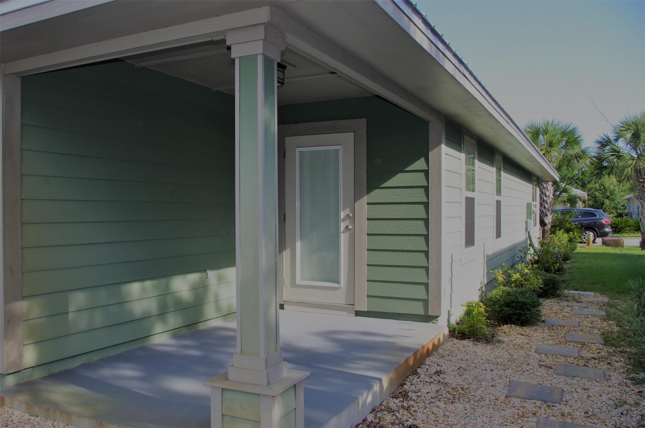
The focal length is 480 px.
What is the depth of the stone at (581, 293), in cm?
839.0
